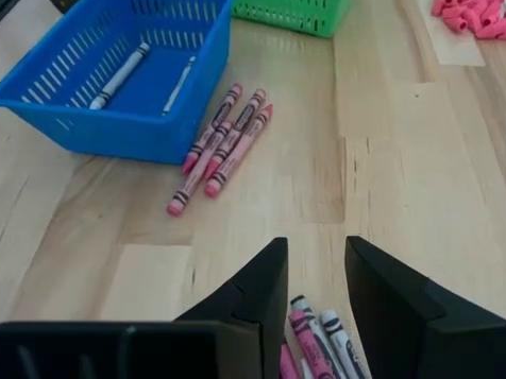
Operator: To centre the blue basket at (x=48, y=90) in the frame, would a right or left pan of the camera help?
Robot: left
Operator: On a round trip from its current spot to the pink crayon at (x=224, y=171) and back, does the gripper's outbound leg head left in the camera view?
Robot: yes
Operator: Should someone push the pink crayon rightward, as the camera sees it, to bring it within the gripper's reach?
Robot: yes
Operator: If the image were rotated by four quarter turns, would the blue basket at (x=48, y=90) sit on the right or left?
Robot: left
